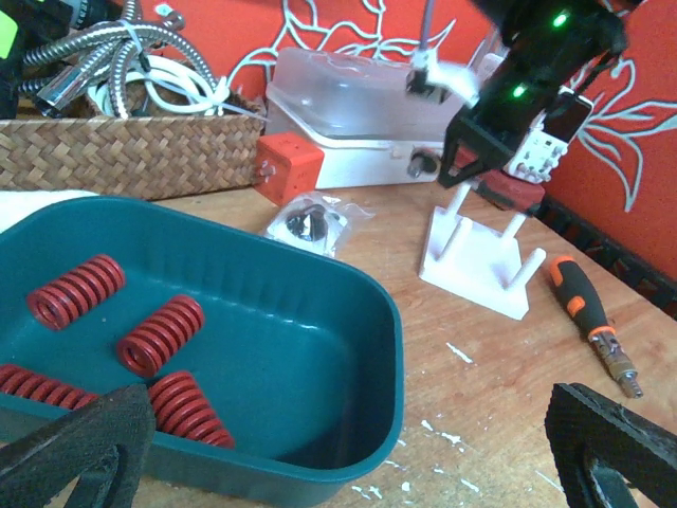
1. Am I right that the point at x=657, y=448 is closer to the camera than the point at x=377, y=472, or not? Reply YES or NO.
YES
2. I want the one farther from the camera, the point at x=577, y=284 or the point at x=286, y=234. Answer in a sentence.
The more distant is the point at x=577, y=284.
3. In terms of distance from the camera, by what margin does the point at x=473, y=346 exceed the point at x=30, y=313 in cm? Answer in a sentence.
The point at x=473, y=346 is 12.2 centimetres farther back.
4. how far between the point at x=30, y=313 and the point at x=577, y=284
[cm] Tell me briefly.
Approximately 51.7 centimetres.
